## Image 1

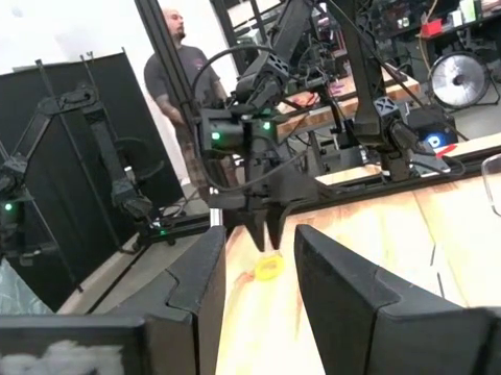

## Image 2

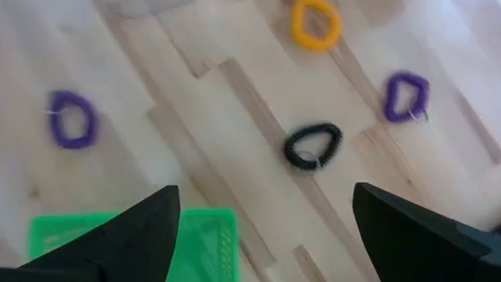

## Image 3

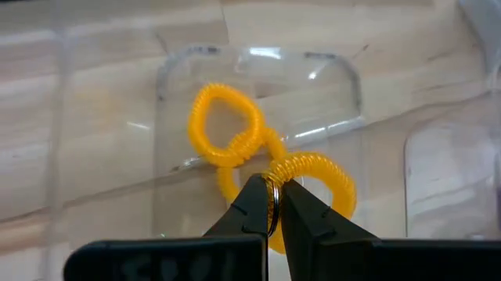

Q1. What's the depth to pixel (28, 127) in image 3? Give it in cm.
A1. Around 16.4 cm

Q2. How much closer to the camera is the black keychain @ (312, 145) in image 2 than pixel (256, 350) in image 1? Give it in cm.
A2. 12.4 cm

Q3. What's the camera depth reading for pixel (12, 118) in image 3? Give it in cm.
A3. Around 16.3 cm

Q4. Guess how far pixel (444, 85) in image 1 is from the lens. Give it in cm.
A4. Around 340.4 cm

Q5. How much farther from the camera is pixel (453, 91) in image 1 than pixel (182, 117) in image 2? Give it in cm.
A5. 309.2 cm

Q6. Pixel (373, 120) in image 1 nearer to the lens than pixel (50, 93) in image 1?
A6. Yes

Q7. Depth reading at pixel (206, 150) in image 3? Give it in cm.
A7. Around 15.5 cm

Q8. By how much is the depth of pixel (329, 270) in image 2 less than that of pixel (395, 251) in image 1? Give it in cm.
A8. 21.9 cm

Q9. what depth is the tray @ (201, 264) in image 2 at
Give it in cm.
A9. Around 27.9 cm

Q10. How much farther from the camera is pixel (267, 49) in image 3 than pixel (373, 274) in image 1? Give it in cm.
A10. 11.8 cm

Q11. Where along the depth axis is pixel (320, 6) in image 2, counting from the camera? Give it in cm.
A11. Around 30.5 cm

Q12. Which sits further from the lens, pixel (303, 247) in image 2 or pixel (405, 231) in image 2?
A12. Pixel (303, 247) in image 2

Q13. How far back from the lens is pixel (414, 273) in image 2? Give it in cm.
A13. Around 7.8 cm

